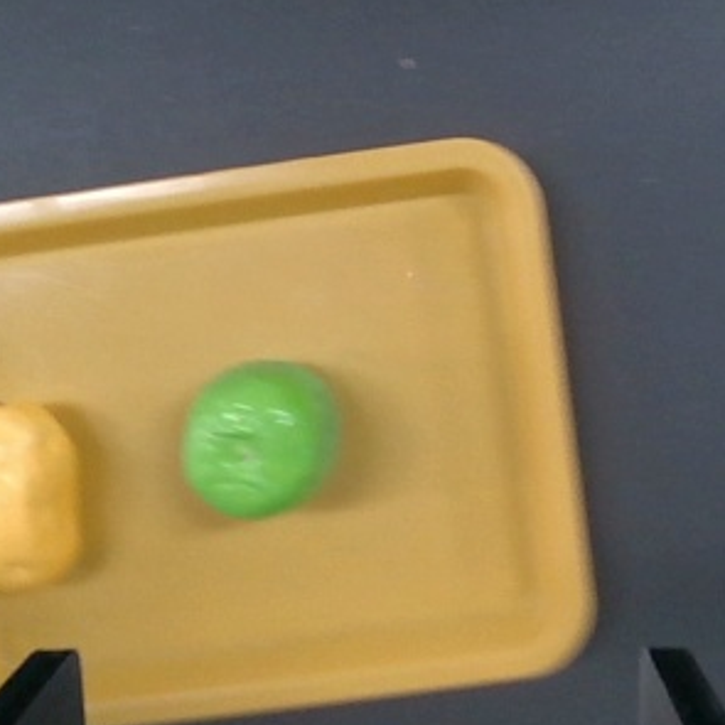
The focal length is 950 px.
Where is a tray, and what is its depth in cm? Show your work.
Position in the image: (453, 246)
Opposite edges: (189, 177), (263, 710)
Size in pixels = √((263 - 189)² + (710 - 177)²) = 538 px
True size ≈ 26.9 cm
Depth = focal length · true size / size in pixels = 950 · 26.9 / 538 = 47.5 cm
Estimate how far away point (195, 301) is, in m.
0.483
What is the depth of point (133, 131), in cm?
47.7
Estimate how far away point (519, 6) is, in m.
0.471
